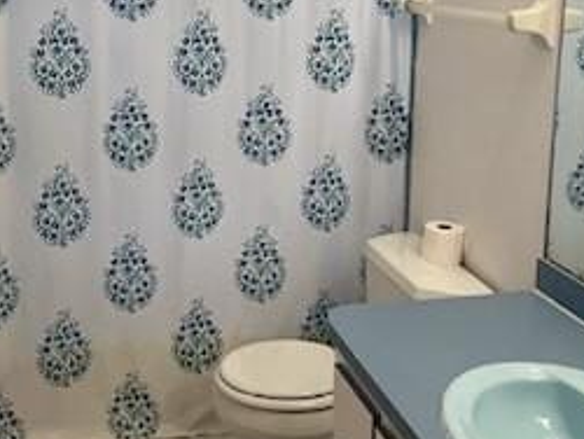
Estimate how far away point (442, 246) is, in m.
2.28
